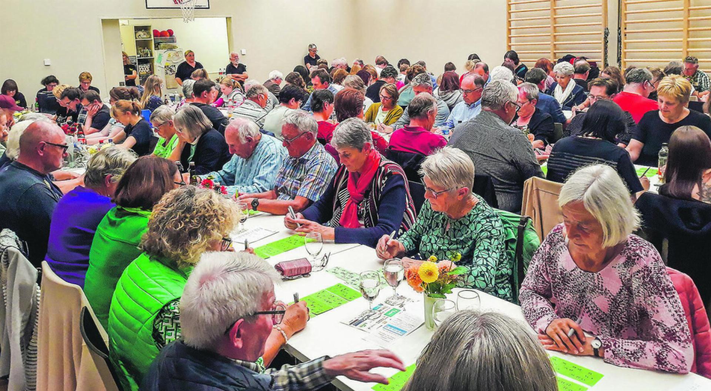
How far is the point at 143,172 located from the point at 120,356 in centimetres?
89

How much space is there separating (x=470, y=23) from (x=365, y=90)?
20.8 feet

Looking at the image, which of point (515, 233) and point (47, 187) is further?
point (47, 187)

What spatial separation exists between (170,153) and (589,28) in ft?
30.6

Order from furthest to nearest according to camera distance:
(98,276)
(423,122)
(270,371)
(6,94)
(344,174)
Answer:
(6,94) > (423,122) > (344,174) > (98,276) > (270,371)

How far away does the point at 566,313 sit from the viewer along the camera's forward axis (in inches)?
86.0

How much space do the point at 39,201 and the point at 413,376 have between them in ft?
10.0

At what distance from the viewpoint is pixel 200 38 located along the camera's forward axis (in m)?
15.3

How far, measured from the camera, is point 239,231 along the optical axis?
350 centimetres

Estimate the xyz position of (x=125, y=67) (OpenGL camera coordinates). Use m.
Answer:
(-5.47, 3.05, -13.94)

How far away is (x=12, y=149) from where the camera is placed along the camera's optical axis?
13.6 ft

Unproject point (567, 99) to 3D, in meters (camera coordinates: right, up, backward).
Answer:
(2.97, 1.34, -8.20)

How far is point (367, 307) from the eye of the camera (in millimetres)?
2404

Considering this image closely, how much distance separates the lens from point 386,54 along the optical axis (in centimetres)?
1608

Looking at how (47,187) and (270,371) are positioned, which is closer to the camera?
(270,371)

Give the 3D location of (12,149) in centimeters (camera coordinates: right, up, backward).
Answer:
(-243, 33, -416)

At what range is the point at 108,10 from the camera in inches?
505

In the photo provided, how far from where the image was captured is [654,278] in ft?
6.25

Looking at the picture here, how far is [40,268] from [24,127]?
1.65 m

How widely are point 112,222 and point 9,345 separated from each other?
107cm

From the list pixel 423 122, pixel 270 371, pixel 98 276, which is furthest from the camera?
pixel 423 122

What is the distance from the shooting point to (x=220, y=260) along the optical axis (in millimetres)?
1686

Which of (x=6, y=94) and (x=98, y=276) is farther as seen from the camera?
(x=6, y=94)
